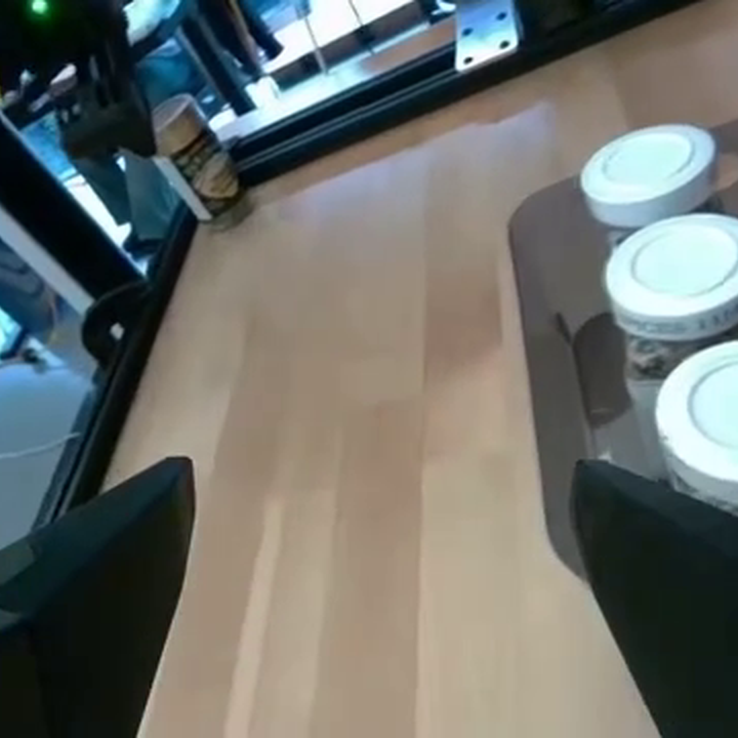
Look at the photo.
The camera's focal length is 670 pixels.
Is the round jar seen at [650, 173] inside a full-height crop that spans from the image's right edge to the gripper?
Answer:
Yes.
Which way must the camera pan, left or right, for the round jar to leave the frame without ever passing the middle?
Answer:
Left.
